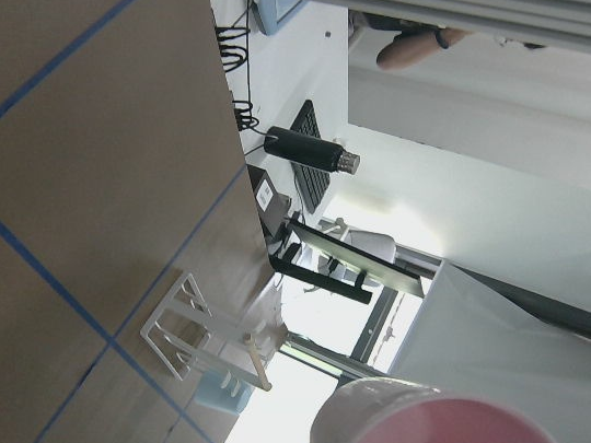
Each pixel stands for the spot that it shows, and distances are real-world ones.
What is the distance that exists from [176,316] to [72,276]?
0.985 ft

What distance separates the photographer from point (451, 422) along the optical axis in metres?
0.21

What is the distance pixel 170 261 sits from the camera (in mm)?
821

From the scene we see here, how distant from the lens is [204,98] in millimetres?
757

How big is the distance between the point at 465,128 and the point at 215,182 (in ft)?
6.20

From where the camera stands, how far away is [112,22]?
21.79 inches

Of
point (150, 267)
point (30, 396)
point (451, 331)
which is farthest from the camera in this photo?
point (451, 331)

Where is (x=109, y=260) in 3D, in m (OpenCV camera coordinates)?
(-0.251, 0.053, 0.681)

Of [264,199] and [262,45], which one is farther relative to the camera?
[264,199]

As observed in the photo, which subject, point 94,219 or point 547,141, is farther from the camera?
point 547,141

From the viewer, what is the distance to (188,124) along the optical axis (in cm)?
74.3

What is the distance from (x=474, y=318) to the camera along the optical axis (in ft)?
9.90

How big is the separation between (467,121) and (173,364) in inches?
78.90

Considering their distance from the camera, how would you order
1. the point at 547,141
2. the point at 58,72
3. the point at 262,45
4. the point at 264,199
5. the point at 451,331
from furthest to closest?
the point at 451,331 → the point at 547,141 → the point at 264,199 → the point at 262,45 → the point at 58,72

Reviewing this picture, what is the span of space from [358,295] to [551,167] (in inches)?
56.03

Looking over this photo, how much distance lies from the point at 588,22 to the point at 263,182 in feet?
2.45

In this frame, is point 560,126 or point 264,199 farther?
point 560,126

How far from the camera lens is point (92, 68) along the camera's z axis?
549 millimetres

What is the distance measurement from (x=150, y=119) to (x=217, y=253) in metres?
0.36

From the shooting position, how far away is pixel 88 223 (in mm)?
621

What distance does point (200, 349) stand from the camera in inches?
39.51

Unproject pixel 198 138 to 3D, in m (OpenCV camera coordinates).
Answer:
(-0.149, -0.127, 0.780)

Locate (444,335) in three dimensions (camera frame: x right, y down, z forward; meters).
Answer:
(0.868, 0.663, 2.975)
